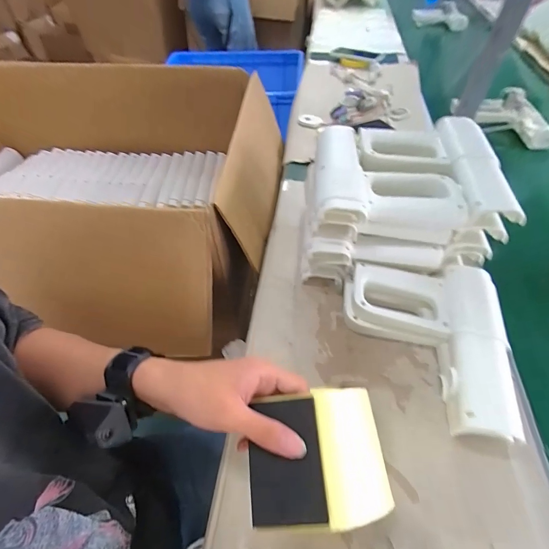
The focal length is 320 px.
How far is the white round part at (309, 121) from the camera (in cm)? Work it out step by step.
Edge pixels: (297, 118), (324, 124)
True size ≈ 7.0 cm
Size in pixels = sqrt((324 - 297)^2 + (124 - 118)^2) = 28 px
Depth = focal length * true size / size in pixels = 320 * 7.0 / 28 = 80.0 cm
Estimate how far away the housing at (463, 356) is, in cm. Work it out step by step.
Edge pixels: (347, 325), (504, 325)
True size ≈ 19.2 cm
Size in pixels = 504 - 347 = 157 px
Depth = focal length * true size / size in pixels = 320 * 19.2 / 157 = 39.1 cm
